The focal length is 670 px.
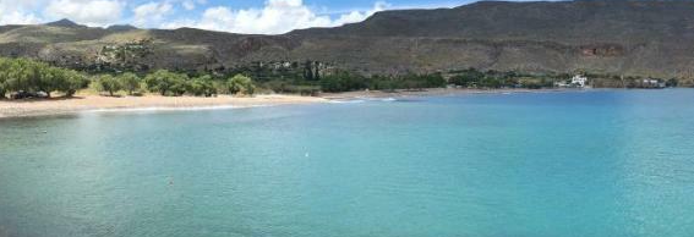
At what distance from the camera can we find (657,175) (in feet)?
155

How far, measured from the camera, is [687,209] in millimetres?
36155

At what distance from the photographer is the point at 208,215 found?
35.6m

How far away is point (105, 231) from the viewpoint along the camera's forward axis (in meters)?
31.7

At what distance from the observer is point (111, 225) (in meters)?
32.8

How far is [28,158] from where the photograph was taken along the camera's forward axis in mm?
53813

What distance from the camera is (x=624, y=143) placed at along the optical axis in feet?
215

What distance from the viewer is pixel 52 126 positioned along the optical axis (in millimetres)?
79125
